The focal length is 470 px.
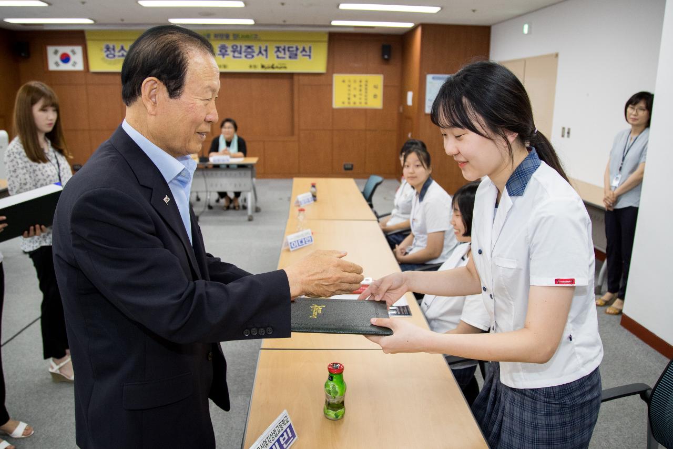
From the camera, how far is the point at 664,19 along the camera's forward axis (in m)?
3.11

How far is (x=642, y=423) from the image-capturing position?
8.22 feet

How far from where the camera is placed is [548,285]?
115 cm

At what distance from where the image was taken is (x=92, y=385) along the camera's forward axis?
3.71 ft

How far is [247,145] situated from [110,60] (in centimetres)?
305

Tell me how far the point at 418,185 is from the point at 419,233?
0.37m

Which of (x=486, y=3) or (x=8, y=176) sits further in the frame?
(x=486, y=3)

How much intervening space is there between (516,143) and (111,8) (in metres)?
7.40

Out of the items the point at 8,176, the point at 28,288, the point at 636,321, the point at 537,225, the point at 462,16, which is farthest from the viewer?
the point at 462,16

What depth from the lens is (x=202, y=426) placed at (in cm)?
128

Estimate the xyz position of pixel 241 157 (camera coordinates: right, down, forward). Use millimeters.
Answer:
(-1382, -980, 6887)

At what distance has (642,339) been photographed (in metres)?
3.35

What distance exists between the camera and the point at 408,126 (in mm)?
8953

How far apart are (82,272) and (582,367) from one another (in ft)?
4.24

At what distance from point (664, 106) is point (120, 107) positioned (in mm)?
9200

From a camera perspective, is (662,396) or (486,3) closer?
(662,396)

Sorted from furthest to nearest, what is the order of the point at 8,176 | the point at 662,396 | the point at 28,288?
the point at 28,288, the point at 8,176, the point at 662,396

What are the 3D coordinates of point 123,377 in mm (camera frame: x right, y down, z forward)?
(-490, 351, 1090)

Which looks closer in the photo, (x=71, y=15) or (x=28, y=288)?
(x=28, y=288)

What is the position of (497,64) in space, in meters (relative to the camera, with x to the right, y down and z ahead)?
(0.42, -0.42, 1.23)

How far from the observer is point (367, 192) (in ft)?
17.8

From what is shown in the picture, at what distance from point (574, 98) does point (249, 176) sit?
4203 millimetres

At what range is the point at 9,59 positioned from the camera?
9141 mm
